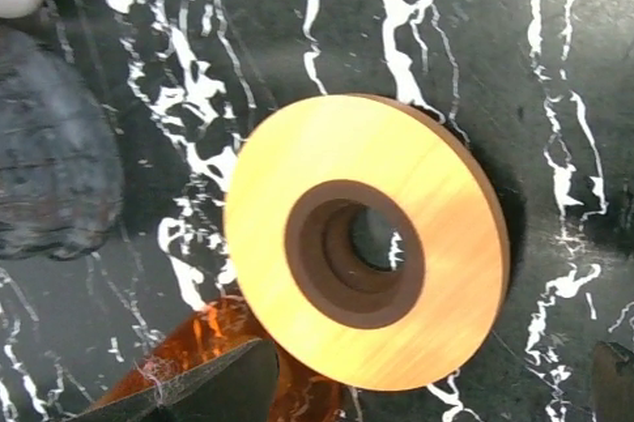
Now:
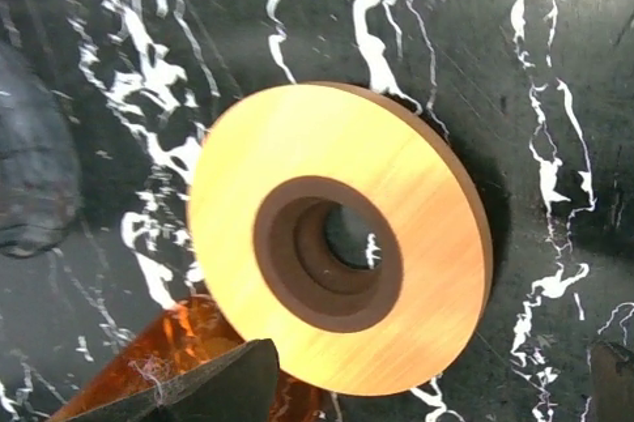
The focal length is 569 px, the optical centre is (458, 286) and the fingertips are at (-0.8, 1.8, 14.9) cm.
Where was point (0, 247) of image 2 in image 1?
[46, 248]
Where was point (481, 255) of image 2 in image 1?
[499, 256]
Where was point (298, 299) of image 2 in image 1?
[325, 298]
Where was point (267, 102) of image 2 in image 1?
[300, 112]
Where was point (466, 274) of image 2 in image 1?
[483, 274]
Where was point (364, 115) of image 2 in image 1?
[391, 123]
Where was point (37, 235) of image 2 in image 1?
[80, 238]
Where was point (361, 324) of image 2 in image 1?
[384, 321]
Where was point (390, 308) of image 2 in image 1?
[411, 306]
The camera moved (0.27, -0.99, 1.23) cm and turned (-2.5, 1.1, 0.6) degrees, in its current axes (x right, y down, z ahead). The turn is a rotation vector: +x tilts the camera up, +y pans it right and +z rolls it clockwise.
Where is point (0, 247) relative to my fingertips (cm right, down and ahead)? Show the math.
Same point in image 1: (46, 248)
Lens distortion: small
Without the rotation = (46, 248) rotated by (2.5, -1.1, -0.6) degrees = (27, 227)
Disparity in x = 27 - 0 = 27 px
Pixels from centre = 27 - 458 = -431 px
Depth = (focal length * move right - pixels from centre * move ahead) / disparity = (569 * 0.27 - (-431) * 1.23) / 27 = (153.63 - (-530.13)) / 27 = 683.76 / 27 = 25.3 cm
Right of the camera ≈ -20.7 cm
Down from the camera ≈ -1.8 cm
Offset = (right, down, depth) - fingertips = (-20.7, -1.8, 25.3) - (-0.8, 1.8, 14.9) = (-19.9, -3.6, 10.4) cm
Between the fingers? no
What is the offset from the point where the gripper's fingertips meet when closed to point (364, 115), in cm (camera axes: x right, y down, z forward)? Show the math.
Same point in image 1: (391, 123)
Lens distortion: small
Without the rotation = (391, 123) rotated by (2.5, -1.1, -0.6) degrees = (377, 96)
Disparity in y = 96 - 115 = -19 px
Pixels from centre = 96 - 286 = -190 px
Depth = (focal length * move down - pixels from centre * move ahead) / disparity = (569 * (-0.99) - (-190) * 1.23) / (-19) = (-563.31 - (-233.7)) / (-19) = -329.61 / (-19) = 17.3 cm
Right of the camera = (x - centre x) * depth / focal length = (364 - 458) * 17.3 / 569 = -2.9 cm
Down from the camera = (y - centre y) * depth / focal length = (115 - 286) * 17.3 / 569 = -5.2 cm
Offset = (right, down, depth) - fingertips = (-2.9, -5.2, 17.3) - (-0.8, 1.8, 14.9) = (-2.1, -7.0, 2.4) cm
Between the fingers? no
